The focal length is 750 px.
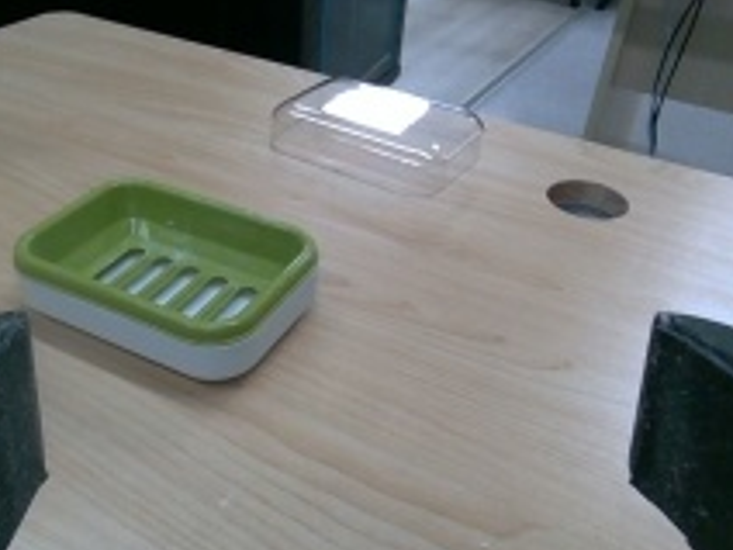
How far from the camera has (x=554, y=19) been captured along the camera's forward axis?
293.0 centimetres

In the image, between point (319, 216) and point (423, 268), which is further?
point (319, 216)

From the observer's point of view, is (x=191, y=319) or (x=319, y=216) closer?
(x=191, y=319)

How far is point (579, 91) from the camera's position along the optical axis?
235.3 cm

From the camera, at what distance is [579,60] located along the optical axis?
8.445 ft

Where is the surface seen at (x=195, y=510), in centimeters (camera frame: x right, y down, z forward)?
(-6.4, 8.8, 27.2)

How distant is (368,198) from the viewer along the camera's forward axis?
1.547 feet

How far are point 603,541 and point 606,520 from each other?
1.0 centimetres

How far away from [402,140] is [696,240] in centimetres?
18.4

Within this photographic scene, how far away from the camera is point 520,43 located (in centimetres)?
270.3

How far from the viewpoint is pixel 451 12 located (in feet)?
9.752

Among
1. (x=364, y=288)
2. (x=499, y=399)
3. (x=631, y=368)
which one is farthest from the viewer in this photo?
(x=364, y=288)

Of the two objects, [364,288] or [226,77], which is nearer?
[364,288]

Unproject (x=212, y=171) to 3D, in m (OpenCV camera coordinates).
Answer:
(-0.101, -0.067, 0.490)

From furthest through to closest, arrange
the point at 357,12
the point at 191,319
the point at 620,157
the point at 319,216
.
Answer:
1. the point at 357,12
2. the point at 620,157
3. the point at 319,216
4. the point at 191,319

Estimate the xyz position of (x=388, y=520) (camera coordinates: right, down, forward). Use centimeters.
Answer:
(0.8, 9.1, 27.6)

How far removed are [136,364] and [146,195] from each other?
0.346ft

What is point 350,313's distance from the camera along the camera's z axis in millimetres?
377

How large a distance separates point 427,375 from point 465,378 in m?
0.017

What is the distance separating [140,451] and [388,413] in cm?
10.5

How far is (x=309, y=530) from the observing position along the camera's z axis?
26.9cm

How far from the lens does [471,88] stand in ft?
7.732

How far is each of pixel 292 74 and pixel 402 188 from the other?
0.210 m
